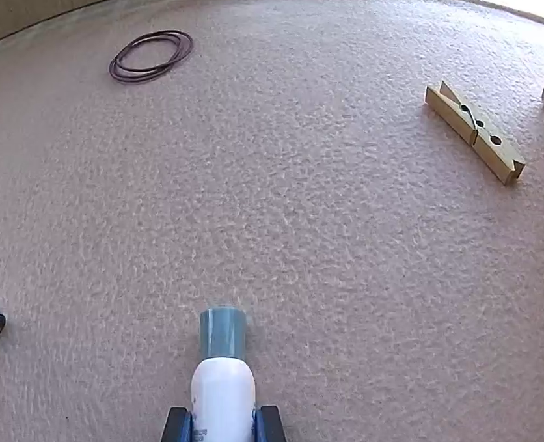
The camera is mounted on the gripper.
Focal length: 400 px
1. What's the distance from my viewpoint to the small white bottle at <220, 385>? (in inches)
About 4.1 inches.
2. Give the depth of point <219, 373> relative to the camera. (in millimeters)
Somewhere near 107 millimeters.
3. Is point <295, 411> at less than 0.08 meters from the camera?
No.
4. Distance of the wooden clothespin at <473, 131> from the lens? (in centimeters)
It's roughly 16.4 centimeters from the lens.
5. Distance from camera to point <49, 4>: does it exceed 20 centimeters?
Yes.
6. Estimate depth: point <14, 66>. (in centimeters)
26.8 centimeters from the camera.
